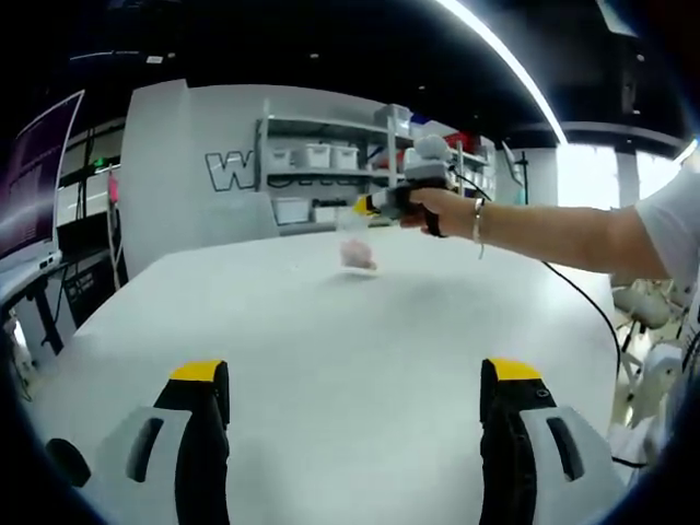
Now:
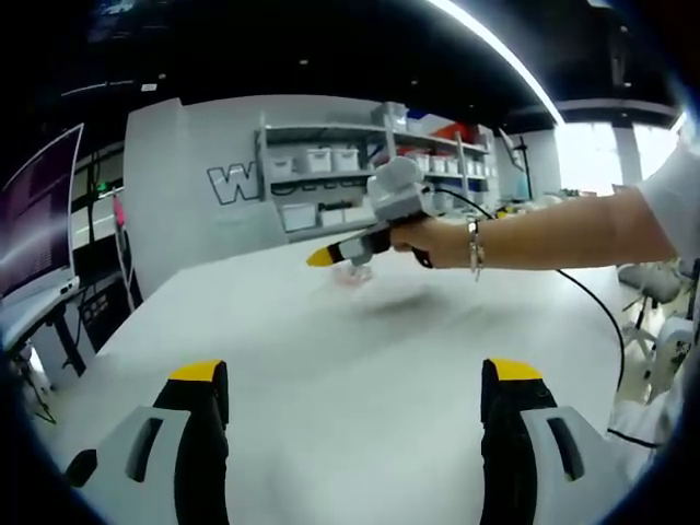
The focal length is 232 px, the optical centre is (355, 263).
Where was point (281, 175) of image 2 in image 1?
[279, 167]
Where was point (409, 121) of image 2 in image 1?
[412, 126]
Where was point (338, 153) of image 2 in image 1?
[338, 150]
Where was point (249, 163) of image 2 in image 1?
[248, 152]
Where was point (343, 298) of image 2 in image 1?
[331, 297]
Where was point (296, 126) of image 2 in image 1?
[299, 119]
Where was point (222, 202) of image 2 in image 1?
[217, 189]
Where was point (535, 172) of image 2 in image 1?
[533, 188]
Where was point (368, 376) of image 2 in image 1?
[353, 385]
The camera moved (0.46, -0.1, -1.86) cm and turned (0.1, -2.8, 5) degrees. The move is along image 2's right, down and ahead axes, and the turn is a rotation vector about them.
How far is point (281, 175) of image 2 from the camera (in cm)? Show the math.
Match in image 1: (279, 167)
Lens distortion: too large to triangulate
Estimated depth ≈ 242.5 cm
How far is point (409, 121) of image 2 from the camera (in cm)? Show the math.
Match in image 1: (412, 126)
Lens distortion: too large to triangulate
Estimated depth ≈ 339.8 cm
